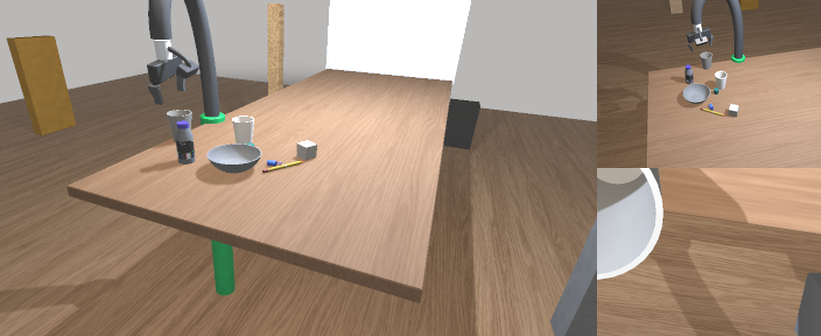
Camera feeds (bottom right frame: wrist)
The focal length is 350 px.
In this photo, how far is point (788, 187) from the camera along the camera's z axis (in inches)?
9.42

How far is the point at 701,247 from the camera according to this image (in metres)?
1.238

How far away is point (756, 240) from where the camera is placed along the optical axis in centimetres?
123.1

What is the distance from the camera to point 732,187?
0.237 meters

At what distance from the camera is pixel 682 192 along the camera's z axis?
237 millimetres

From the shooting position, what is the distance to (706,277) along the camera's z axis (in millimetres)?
1308

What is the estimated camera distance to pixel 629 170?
0.223 m

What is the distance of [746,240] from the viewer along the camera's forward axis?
1.230 meters
